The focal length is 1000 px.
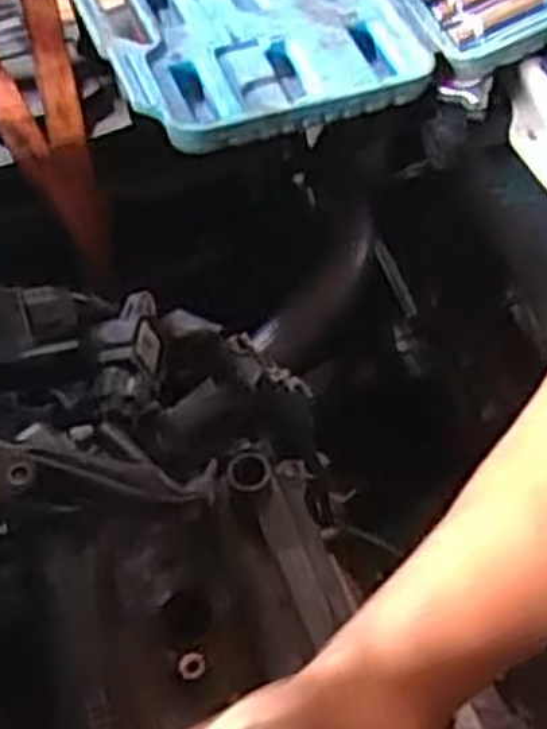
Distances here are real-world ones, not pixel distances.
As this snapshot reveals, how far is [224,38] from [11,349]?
0.244 meters

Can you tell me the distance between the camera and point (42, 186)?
27.19 inches

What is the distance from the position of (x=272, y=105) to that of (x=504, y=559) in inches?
13.40

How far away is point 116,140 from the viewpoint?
27.09 inches

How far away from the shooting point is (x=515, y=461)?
35.6 centimetres

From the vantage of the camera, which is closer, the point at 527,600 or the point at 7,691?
the point at 527,600

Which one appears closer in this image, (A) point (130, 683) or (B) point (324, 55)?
(A) point (130, 683)

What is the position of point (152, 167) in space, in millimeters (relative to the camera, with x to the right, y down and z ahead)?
(-87, -142, 717)

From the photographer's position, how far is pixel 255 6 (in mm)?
646

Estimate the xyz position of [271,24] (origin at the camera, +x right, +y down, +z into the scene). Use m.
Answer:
(-0.002, -0.218, 0.627)

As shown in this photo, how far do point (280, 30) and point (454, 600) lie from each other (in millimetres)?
412

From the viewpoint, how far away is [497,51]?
618 millimetres

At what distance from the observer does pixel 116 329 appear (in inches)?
20.27

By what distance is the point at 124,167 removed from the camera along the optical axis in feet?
2.320

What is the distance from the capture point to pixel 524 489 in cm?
34.8

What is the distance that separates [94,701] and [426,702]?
0.193 metres

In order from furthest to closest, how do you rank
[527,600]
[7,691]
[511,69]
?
1. [511,69]
2. [7,691]
3. [527,600]

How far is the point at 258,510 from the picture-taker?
51.0 cm

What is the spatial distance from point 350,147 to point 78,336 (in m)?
0.327

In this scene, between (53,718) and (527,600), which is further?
(53,718)

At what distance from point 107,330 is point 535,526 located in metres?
0.254

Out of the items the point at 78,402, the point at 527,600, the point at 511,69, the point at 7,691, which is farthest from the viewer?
the point at 511,69

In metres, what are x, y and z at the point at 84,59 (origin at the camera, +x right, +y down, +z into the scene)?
(-0.134, -0.216, 0.702)
